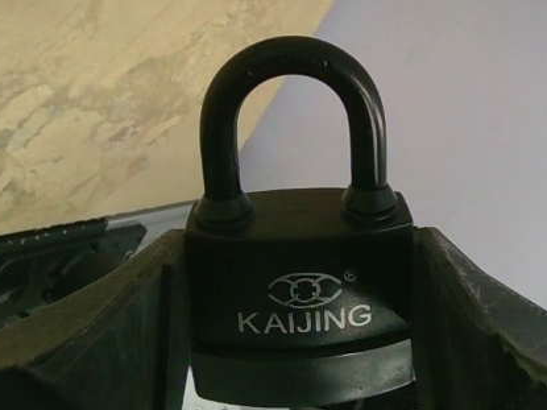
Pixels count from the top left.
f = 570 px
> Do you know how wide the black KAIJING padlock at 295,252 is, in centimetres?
5.2cm
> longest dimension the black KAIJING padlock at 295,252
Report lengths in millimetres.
82mm
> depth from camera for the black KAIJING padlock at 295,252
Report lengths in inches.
4.8in
